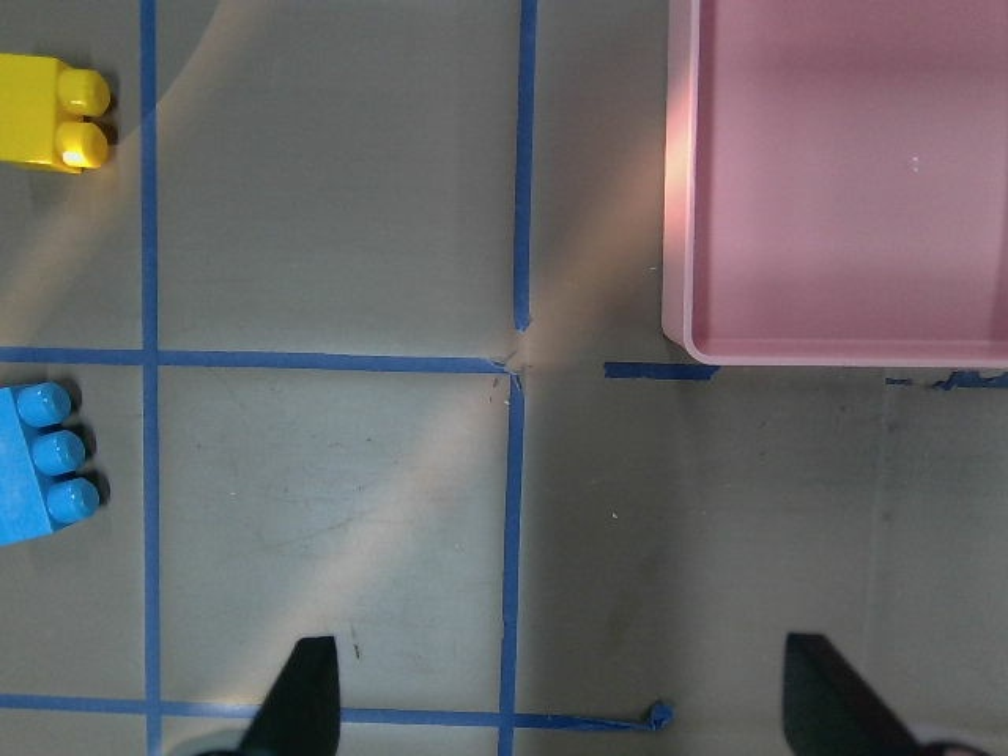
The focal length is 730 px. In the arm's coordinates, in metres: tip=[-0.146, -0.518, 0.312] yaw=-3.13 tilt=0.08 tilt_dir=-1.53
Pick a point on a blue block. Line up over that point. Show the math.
Blue block: at (43, 500)
Going straight down, the gripper lands at: (532, 451)
Gap right in the image ≈ -0.305 m
Gap up in the image ≈ -0.021 m
Image right, in the arm's axes = (cos(yaw), sin(yaw)) = (cos(-3.13), sin(-3.13)) = (-1.000, -0.012)
Image up, in the arm's axes = (-sin(yaw), cos(yaw)) = (0.012, -1.000)
Move = gap right × image right + gap up × image up = -0.305 × (-1.000, -0.012) + (-0.021) × (0.012, -1.000) = (0.305, 0.025) m
Target = tip + move = (-0.146, -0.518) + (0.305, 0.025) = (0.159, -0.493) m
Length of the move = √(0.305² + 0.025²) = 0.306 m
Lined up before the move (within 0.02 m)? 0.306 ≥ 0.02, so no
